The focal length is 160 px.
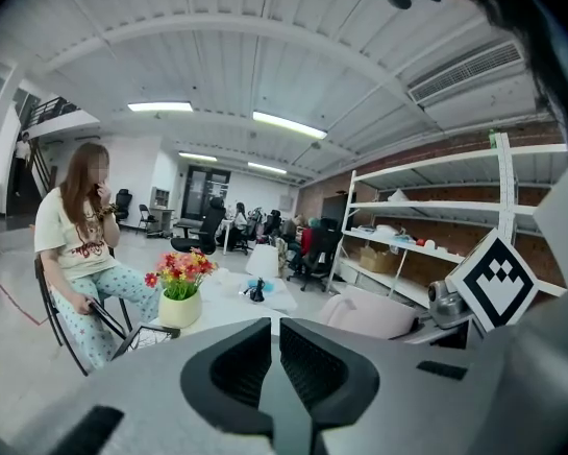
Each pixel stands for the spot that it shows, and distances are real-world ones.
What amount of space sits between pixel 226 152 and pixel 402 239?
501.2cm

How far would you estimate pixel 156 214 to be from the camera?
357.7cm

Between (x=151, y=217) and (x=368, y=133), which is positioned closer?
(x=368, y=133)

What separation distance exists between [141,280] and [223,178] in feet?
16.390

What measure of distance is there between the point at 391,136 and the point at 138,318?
3.936 m

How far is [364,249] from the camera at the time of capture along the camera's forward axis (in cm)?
193.5

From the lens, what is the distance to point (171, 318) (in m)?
0.291

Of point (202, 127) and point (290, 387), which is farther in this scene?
point (202, 127)

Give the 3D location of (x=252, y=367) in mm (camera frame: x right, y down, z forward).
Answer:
(-18, 83, 71)

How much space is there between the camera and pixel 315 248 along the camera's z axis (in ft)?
7.614

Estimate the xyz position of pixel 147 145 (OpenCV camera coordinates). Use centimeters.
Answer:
(-367.2, -235.1, 324.4)

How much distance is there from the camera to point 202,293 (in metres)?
0.860

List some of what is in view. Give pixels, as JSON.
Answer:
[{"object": "seated person", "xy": [74, 249]}]

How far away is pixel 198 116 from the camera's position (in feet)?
8.813

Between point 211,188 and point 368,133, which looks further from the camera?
point 211,188

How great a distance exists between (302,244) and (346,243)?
3.798 feet

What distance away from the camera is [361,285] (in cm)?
254.0

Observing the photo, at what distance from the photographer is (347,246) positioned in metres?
3.097
